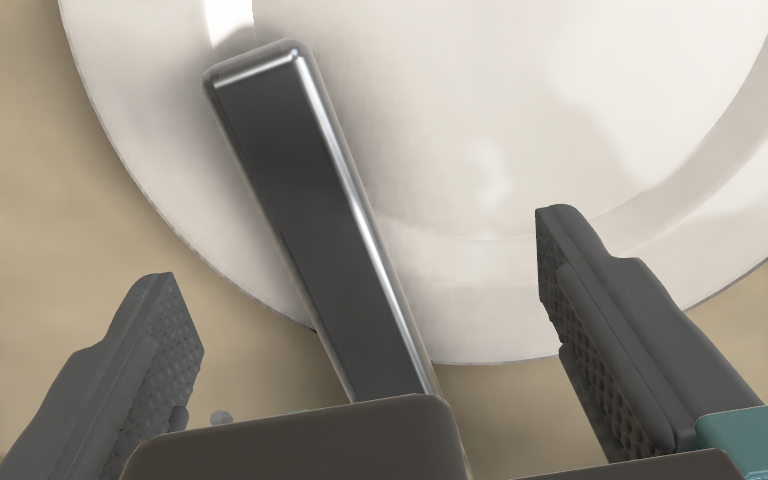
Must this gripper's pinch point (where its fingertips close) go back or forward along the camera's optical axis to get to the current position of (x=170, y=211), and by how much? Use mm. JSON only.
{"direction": "forward", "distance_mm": 48}

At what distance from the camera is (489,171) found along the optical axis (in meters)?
0.215

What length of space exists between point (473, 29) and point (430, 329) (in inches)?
4.56

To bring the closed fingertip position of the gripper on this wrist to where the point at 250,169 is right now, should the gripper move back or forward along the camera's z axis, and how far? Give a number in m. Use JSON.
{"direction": "forward", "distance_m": 0.023}

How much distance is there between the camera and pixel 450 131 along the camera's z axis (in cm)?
20.7

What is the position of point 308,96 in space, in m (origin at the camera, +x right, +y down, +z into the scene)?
(-0.022, -0.043, 0.173)

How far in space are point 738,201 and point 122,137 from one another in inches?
8.67

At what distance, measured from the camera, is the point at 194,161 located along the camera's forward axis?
0.650 feet

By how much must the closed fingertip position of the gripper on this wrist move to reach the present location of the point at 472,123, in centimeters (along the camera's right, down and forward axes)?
(3.8, -5.3, 4.8)

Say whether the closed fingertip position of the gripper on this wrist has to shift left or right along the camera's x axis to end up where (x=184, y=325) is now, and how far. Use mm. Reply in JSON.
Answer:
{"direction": "left", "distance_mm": 47}

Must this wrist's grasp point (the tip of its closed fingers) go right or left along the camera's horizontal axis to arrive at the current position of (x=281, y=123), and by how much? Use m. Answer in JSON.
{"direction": "left", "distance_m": 0.025}

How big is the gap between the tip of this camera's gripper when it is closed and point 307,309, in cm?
5.5

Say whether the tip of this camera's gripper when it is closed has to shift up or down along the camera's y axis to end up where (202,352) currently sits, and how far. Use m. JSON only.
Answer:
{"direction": "down", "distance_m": 0.020}

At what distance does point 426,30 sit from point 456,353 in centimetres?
12.9

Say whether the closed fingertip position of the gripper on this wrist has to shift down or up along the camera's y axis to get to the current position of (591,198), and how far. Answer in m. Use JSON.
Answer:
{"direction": "up", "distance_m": 0.028}

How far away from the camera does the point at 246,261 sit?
0.218m

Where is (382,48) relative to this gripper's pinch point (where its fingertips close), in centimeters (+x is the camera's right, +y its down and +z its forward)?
(0.6, -7.5, 3.4)

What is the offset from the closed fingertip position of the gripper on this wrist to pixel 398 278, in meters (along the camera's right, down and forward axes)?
(0.012, 0.002, 0.055)

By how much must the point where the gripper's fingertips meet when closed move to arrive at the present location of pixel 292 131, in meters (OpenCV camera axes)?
(-0.022, -0.045, 0.019)

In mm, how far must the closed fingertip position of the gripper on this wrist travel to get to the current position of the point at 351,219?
38
